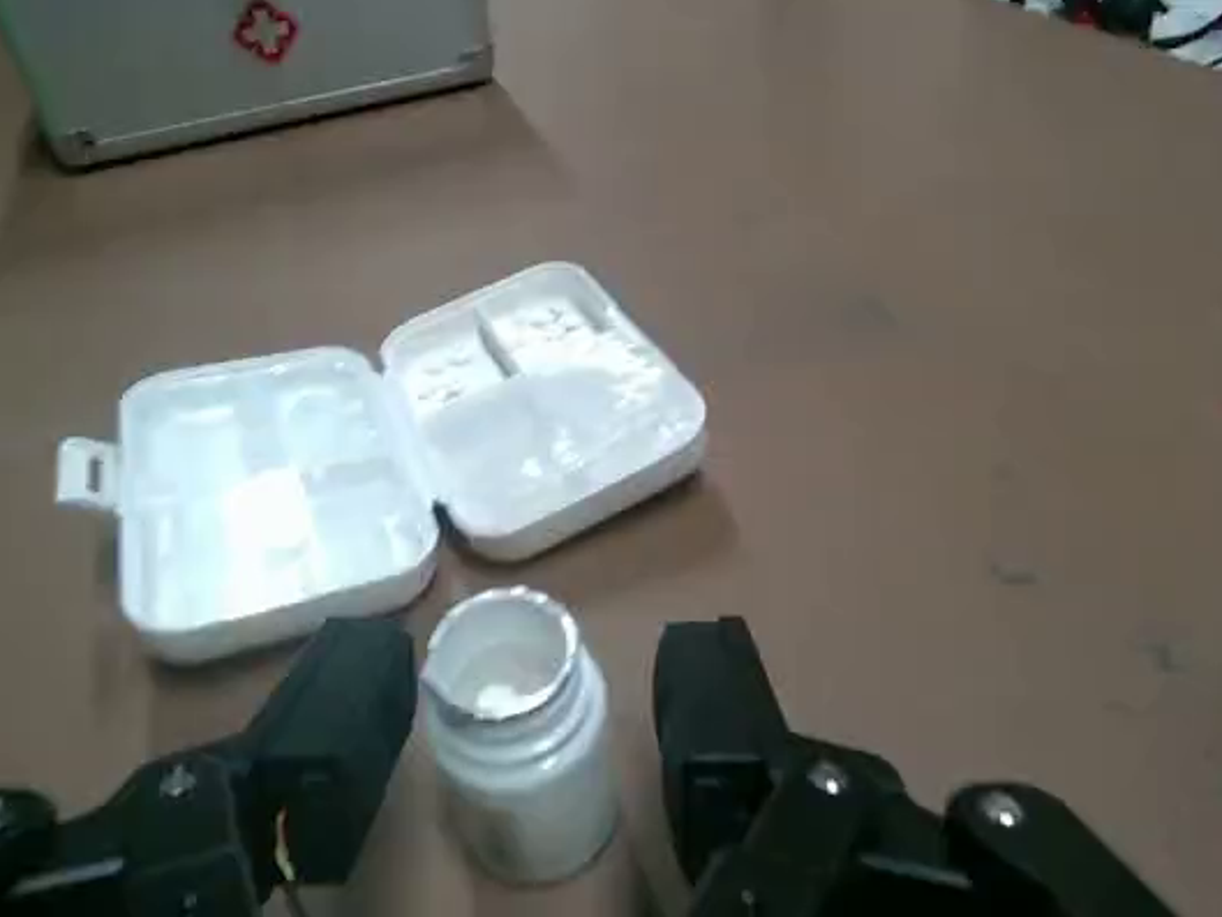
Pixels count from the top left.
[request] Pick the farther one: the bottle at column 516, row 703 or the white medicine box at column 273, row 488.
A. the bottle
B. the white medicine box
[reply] B.
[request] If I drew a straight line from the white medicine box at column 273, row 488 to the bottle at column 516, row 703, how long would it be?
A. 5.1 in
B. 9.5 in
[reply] A.
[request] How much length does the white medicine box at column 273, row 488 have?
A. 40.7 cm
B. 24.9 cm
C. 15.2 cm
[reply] C.
